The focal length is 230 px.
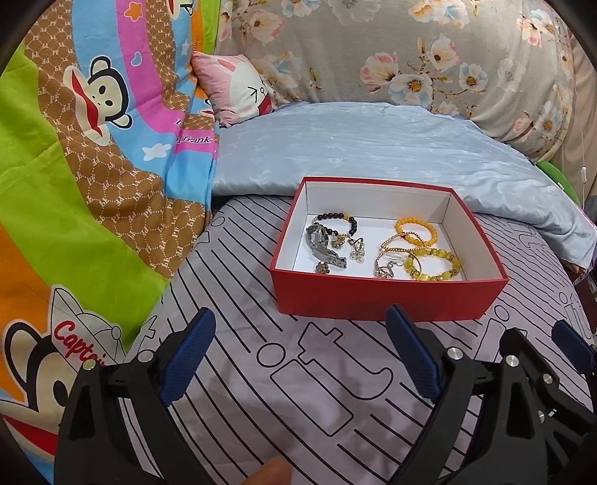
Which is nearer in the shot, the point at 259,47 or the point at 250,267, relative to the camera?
the point at 250,267

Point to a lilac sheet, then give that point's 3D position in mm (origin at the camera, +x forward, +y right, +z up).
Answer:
(299, 373), at (175, 0, -113)

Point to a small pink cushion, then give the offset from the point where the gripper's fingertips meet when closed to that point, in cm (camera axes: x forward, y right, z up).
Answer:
(239, 88), offset (57.6, -22.5, 61.9)

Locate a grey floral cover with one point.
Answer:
(410, 49)

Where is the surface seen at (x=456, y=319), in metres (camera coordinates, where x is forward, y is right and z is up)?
(0.191, 0.166, -0.082)

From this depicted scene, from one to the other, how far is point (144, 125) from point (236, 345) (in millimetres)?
485

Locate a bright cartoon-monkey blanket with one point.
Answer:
[93, 149]

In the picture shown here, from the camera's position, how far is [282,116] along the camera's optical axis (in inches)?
31.39

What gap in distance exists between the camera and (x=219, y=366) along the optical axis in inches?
7.03

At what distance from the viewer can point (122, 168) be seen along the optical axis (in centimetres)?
28.4

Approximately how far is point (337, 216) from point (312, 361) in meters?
0.219

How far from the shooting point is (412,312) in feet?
0.621

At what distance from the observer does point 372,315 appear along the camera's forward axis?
20.2cm

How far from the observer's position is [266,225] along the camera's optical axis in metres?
0.336

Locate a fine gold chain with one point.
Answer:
(401, 241)

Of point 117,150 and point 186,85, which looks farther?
point 186,85

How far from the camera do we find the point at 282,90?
92.7 centimetres

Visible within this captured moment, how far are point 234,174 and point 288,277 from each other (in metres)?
0.287

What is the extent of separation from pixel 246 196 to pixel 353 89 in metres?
0.861

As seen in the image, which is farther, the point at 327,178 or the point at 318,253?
the point at 327,178

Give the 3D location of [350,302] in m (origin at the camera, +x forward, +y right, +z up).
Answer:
(0.191, 0.045, -0.052)

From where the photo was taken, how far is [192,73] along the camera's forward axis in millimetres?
615

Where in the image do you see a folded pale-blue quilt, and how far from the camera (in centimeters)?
(373, 149), 47.8 centimeters
